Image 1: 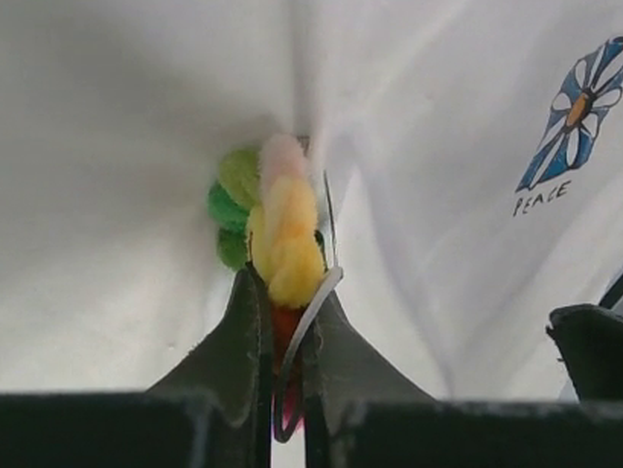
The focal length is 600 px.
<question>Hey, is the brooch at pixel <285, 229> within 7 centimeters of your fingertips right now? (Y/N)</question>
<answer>Y</answer>
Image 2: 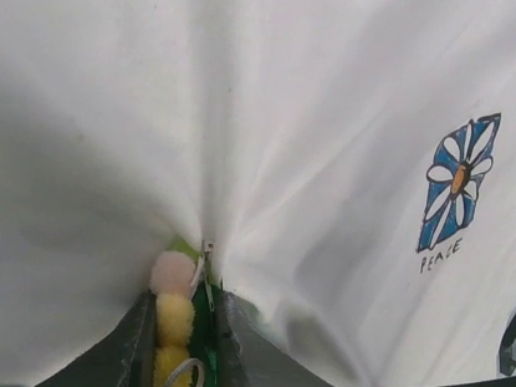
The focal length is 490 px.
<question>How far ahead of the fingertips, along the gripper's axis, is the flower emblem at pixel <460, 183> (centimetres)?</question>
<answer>About 13 centimeters, forward only.</answer>
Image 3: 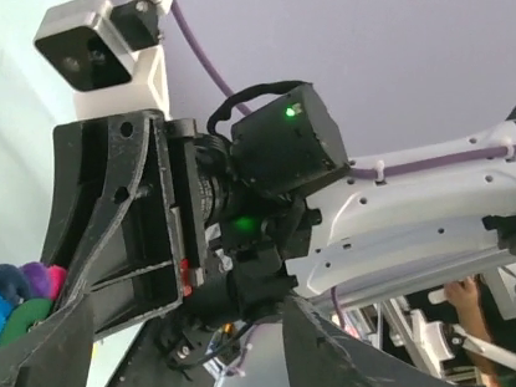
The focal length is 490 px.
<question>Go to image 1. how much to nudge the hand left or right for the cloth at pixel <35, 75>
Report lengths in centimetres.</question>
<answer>Best guess: 5 centimeters left.</answer>
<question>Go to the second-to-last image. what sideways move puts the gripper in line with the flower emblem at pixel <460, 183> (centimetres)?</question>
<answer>About 16 centimeters right, I think.</answer>
